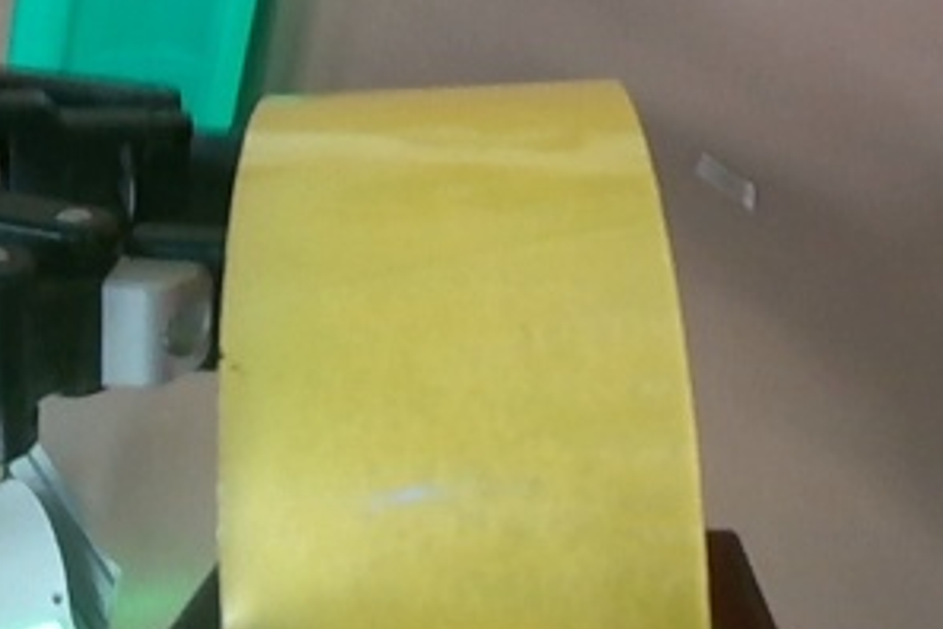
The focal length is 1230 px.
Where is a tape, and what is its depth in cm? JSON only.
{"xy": [465, 570], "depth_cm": 12.1}
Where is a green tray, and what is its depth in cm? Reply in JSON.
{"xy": [176, 20], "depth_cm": 72.1}
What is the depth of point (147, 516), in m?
0.793
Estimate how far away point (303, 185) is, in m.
0.142
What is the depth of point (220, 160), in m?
0.261
